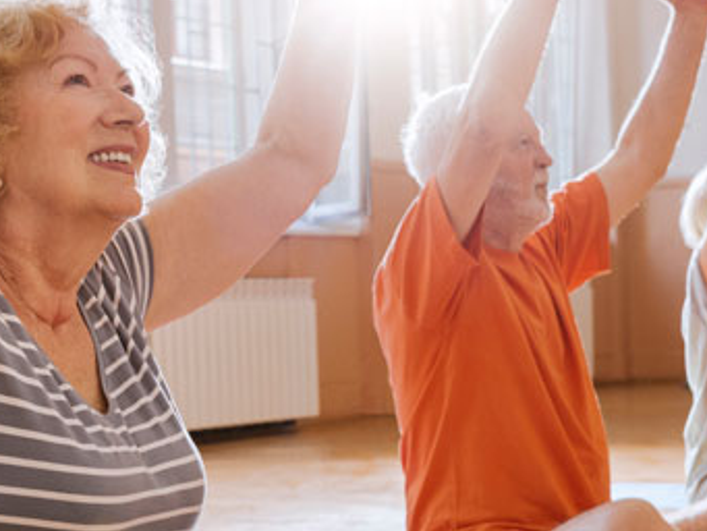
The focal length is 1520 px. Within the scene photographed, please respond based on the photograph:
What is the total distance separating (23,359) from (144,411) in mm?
150

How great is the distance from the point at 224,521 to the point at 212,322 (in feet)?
7.59

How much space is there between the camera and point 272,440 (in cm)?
662

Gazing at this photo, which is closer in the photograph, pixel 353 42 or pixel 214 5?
pixel 353 42

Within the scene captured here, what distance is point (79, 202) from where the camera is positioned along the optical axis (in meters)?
1.24

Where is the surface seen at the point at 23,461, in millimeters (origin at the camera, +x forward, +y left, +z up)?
(1057, 233, -139)

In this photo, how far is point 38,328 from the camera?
1219 millimetres

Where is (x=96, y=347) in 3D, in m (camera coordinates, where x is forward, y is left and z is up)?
(1.25, 0.21, -0.07)

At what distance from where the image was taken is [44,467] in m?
1.07

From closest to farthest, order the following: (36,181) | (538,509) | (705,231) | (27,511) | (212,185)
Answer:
1. (27,511)
2. (36,181)
3. (212,185)
4. (538,509)
5. (705,231)

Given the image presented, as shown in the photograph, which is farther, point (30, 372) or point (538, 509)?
point (538, 509)

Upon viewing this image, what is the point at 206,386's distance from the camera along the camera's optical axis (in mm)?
6385

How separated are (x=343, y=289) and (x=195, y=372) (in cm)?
135

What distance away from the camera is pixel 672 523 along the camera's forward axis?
2373 mm

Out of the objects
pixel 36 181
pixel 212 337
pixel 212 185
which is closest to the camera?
pixel 36 181

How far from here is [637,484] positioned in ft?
15.4

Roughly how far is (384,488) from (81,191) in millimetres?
3675

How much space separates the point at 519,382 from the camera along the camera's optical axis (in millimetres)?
2064

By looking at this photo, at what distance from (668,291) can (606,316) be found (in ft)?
1.29

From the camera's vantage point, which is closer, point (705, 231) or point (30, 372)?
point (30, 372)

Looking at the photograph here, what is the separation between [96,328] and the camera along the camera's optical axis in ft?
4.14

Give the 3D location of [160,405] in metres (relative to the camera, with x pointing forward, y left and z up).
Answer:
(1.26, 0.16, -0.12)

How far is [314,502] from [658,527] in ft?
8.24
